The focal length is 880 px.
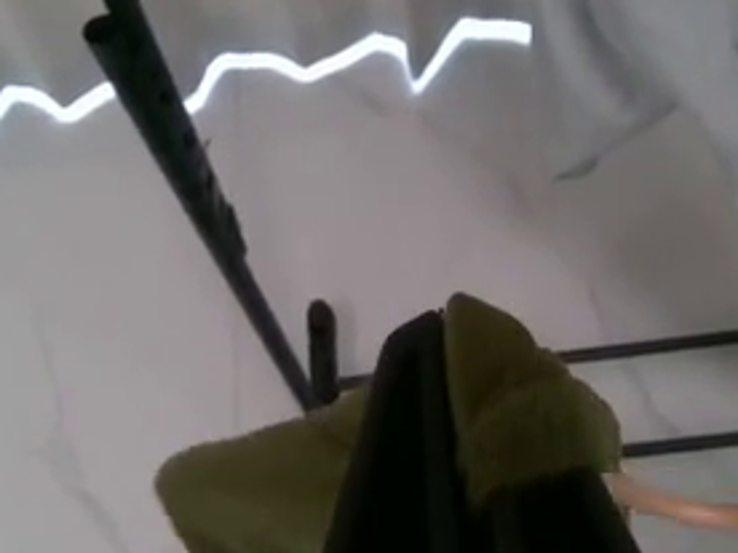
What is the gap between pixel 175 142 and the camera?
648mm

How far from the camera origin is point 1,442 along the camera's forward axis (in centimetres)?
124.6

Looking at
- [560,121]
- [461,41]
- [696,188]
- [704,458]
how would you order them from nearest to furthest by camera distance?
[560,121]
[704,458]
[696,188]
[461,41]

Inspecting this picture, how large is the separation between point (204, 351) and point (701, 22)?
2.818 feet

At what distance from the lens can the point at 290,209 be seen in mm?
1401

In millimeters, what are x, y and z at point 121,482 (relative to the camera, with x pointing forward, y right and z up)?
(1194, -343, -289)

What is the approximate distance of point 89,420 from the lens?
1.248 m

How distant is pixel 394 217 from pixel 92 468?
585mm

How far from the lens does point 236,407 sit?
123.5 cm

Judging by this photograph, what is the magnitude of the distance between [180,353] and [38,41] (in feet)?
1.916

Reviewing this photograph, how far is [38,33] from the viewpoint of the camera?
1445mm

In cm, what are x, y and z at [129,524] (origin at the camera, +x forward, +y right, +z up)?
(116.0, -32.4, -34.0)

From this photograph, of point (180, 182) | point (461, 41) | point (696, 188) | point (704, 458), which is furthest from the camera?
point (461, 41)

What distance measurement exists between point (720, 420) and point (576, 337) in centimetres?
22.1

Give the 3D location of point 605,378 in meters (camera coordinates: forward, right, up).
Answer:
(1.187, 0.327, -0.142)

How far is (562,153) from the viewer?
85.4cm

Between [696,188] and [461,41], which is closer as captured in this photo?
[696,188]

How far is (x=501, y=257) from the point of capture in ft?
4.306

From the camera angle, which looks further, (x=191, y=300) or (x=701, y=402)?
(x=191, y=300)

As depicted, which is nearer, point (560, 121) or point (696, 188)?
point (560, 121)

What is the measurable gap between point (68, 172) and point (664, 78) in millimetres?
1091

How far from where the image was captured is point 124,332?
131.8 cm

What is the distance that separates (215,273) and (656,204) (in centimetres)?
67.7
